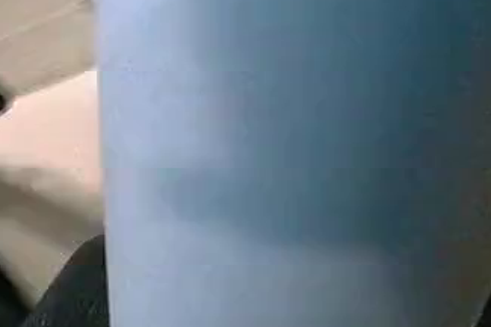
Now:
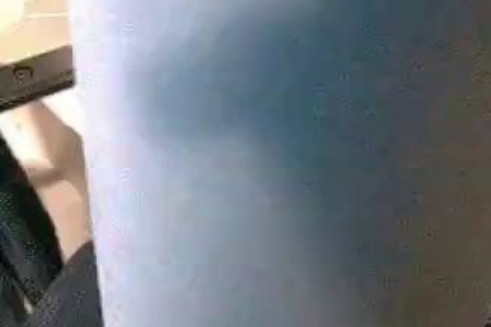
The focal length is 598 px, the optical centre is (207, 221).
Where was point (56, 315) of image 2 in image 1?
on the gripper
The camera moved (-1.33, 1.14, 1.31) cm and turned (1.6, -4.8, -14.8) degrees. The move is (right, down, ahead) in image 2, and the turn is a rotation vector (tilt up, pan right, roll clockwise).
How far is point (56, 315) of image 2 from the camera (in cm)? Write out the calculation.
In image 1: it moves with the camera, so can't triangulate
Depth by eye ≈ 7.8 cm
